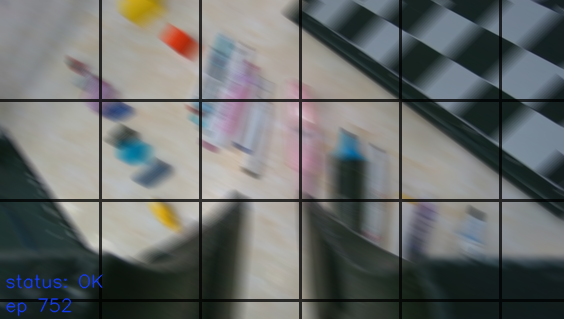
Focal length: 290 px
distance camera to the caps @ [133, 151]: 35.6 centimetres.
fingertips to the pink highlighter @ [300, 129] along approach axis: 12.0 centimetres.
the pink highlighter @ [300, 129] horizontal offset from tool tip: Right by 2.2 centimetres.
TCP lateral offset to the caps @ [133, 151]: Left by 18.1 centimetres.
